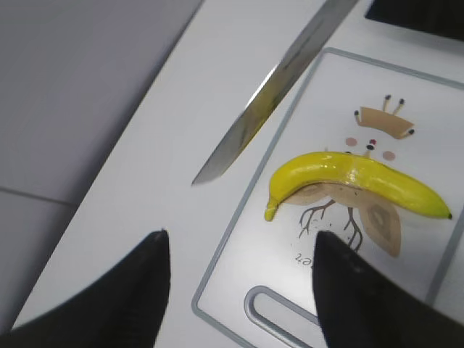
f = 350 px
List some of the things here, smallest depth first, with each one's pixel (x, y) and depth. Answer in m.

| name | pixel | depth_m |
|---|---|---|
| yellow banana | [357, 171] | 0.371 |
| white cutting board | [257, 288] | 0.404 |

